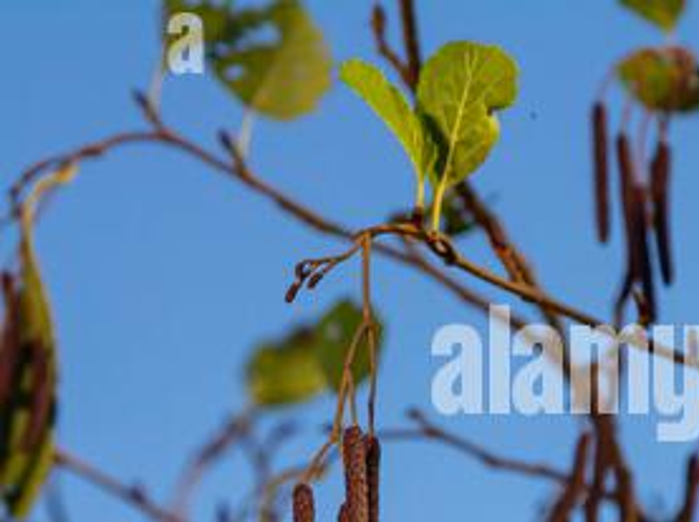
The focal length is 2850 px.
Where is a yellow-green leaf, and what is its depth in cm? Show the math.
Pixel: (392, 114)
Edge pixels: (352, 59), (430, 172)
Span in pixels = sqrt((430 - 352)^2 + (172 - 59)^2) = 137 px
True span: about 2.4 cm
Depth = focal length * true span / span in pixels = 2850 * 2.4 / 137 = 49.9 cm
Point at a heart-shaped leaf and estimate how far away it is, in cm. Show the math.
Pixel: (465, 107)
Edge pixels: (435, 225), (478, 44)
Span in pixels = sqrt((478 - 435)^2 + (225 - 44)^2) = 186 px
True span: about 3.3 cm
Depth = focal length * true span / span in pixels = 2850 * 3.3 / 186 = 50.6 cm
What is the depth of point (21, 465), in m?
0.601
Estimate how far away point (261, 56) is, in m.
0.676
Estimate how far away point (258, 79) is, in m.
0.675
